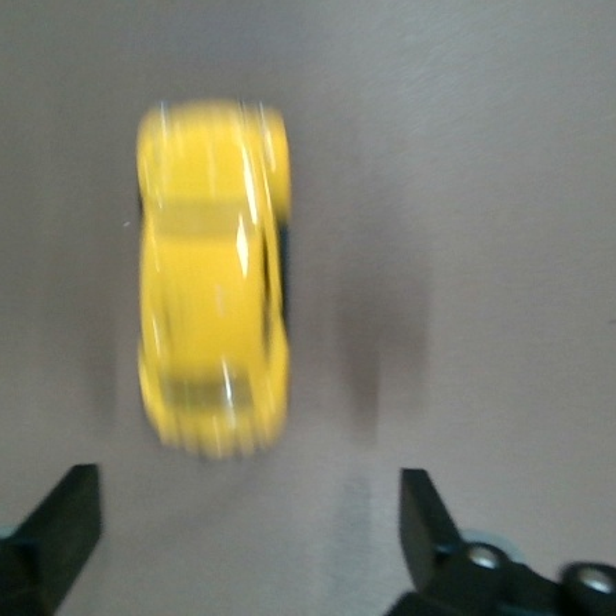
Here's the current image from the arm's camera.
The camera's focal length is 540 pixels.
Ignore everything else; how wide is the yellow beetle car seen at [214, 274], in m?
About 0.037 meters.
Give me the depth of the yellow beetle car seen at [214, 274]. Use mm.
About 133 millimeters.
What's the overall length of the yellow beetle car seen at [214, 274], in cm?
About 11.9 centimeters.
